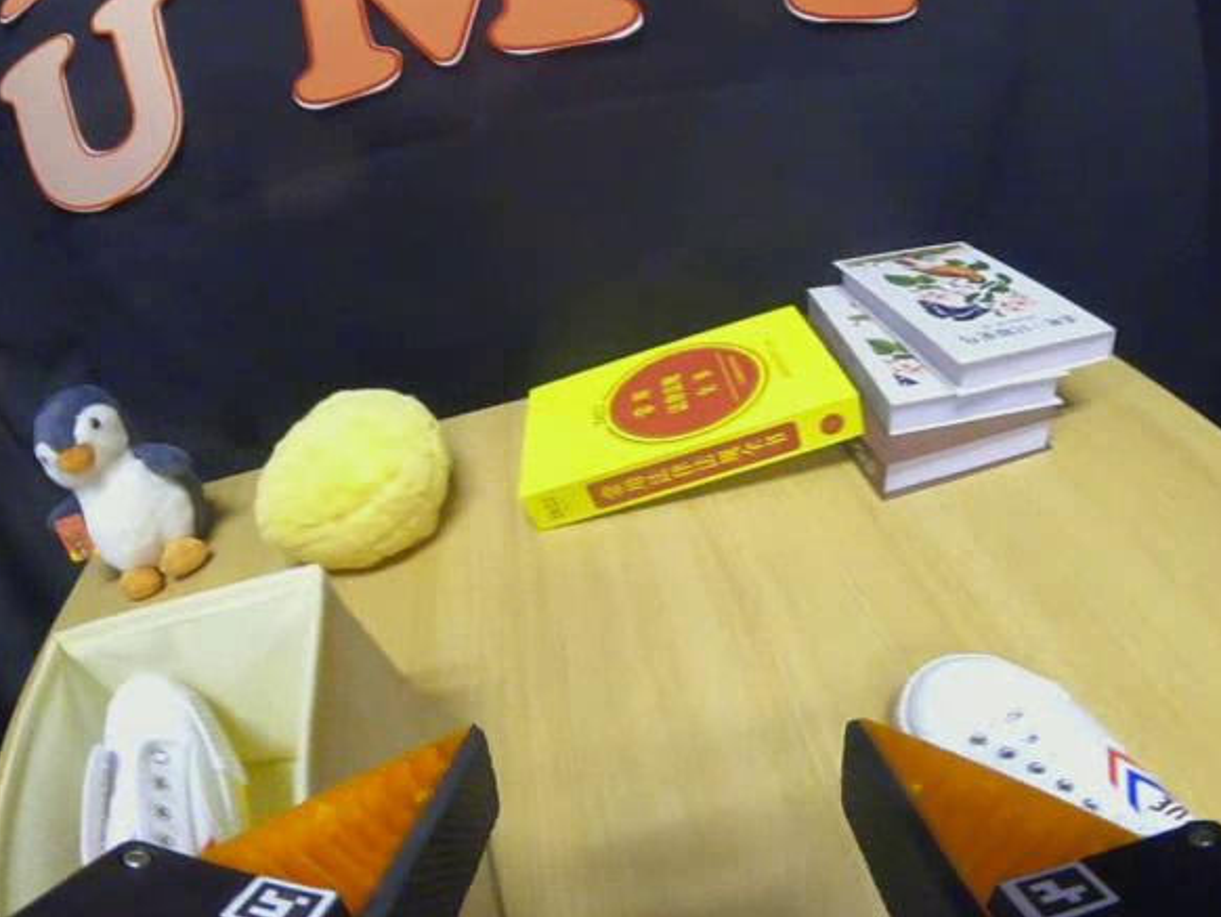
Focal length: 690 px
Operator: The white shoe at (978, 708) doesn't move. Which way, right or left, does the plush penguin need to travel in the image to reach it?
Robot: Right
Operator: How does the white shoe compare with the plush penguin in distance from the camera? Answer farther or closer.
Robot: Closer
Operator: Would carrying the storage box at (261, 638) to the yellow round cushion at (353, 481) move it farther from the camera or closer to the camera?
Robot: Farther
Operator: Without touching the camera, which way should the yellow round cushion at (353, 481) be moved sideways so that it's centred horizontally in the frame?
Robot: Right
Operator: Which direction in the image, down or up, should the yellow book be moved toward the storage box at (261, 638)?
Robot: Down
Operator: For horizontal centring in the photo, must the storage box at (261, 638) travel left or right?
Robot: Right
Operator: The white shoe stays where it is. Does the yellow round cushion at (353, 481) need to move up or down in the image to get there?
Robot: Down
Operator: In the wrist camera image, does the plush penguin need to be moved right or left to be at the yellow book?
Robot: Right
